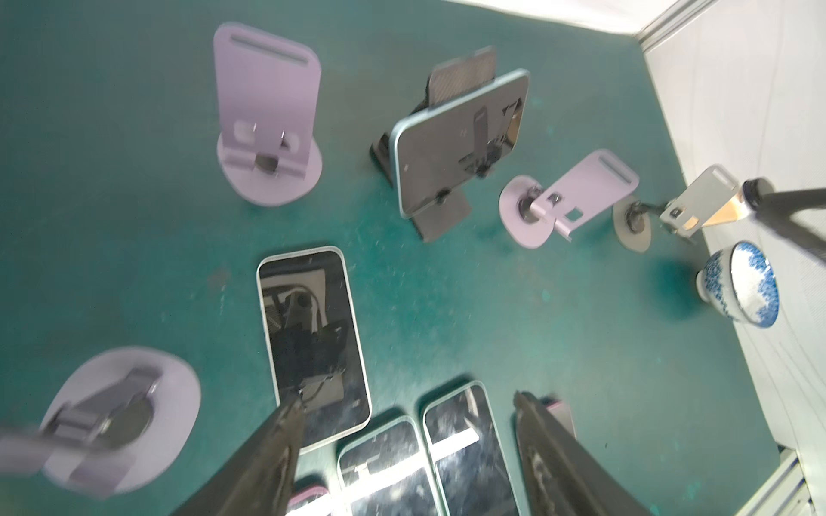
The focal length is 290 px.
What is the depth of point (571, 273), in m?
0.37
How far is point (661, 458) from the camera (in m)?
0.37
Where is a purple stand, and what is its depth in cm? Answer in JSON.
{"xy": [268, 70], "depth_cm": 17.5}
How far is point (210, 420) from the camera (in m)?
0.22
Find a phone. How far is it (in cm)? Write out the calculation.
Location: (311, 330)
Endpoints: (268, 357), (359, 341)
Span in pixels = sqrt((359 - 268)^2 + (357 - 341)^2) = 92 px
Physical span: about 7.4 cm
Depth = focal length * physical span / span in pixels = 290 * 7.4 / 92 = 23.3 cm
